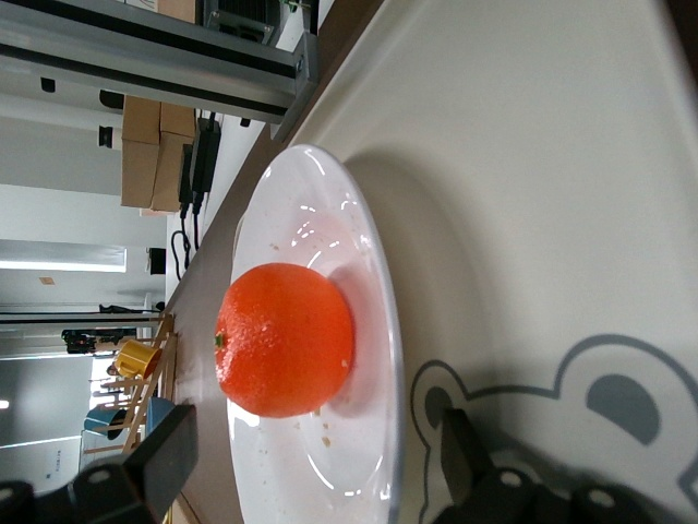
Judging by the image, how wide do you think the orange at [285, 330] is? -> 6.3cm.
